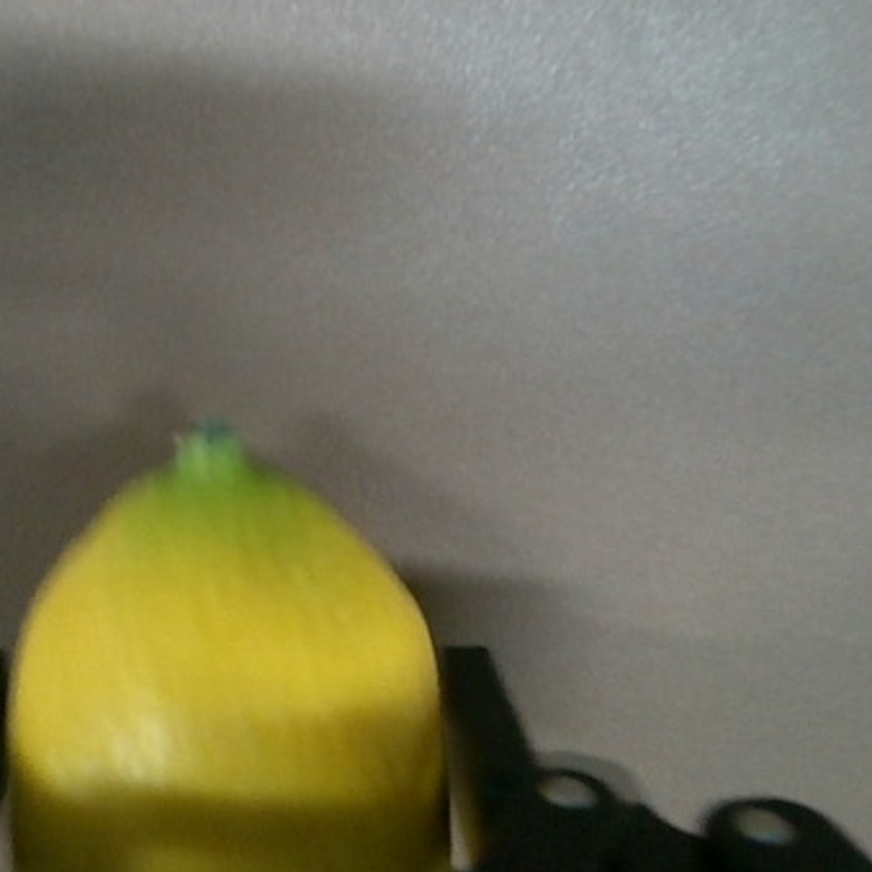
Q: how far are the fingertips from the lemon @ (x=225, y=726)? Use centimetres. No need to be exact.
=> 5
